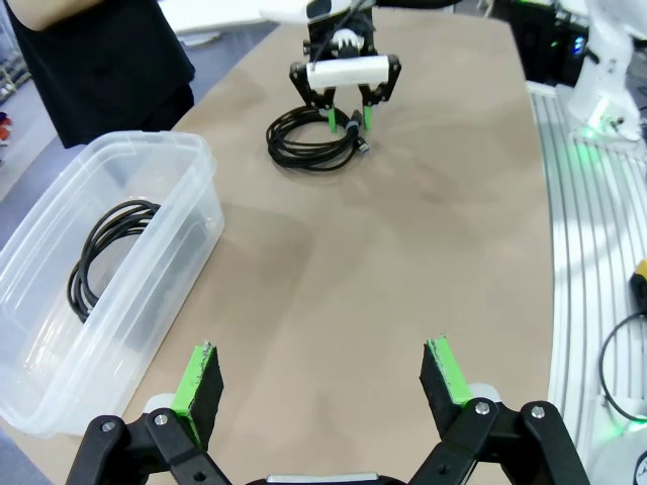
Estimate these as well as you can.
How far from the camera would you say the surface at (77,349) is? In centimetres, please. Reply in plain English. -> 22.3 cm, roughly.
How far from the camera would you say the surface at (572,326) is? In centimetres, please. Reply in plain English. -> 43.8 cm, roughly.
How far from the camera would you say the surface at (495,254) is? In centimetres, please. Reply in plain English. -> 36.1 cm, roughly.
